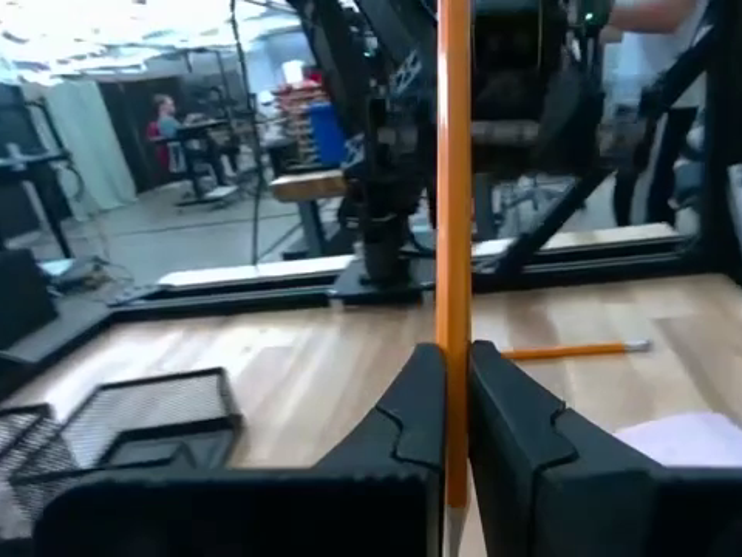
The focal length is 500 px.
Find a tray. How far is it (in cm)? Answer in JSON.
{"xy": [155, 423], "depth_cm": 39.2}
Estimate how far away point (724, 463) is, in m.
0.288
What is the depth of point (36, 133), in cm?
370.4
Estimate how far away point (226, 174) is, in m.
5.164
